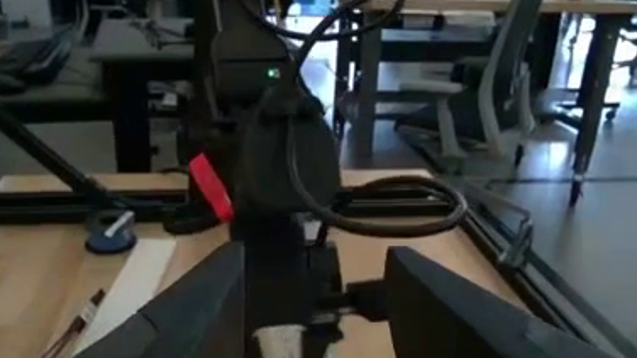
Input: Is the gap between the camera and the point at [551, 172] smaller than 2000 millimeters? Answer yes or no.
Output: No
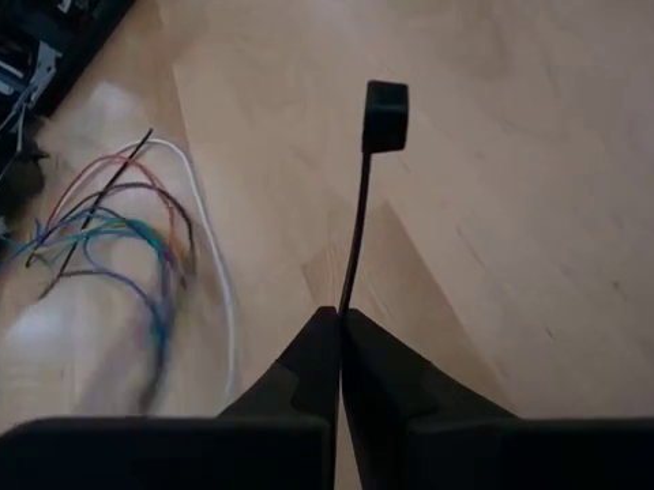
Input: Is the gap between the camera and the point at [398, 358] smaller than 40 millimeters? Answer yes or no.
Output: No
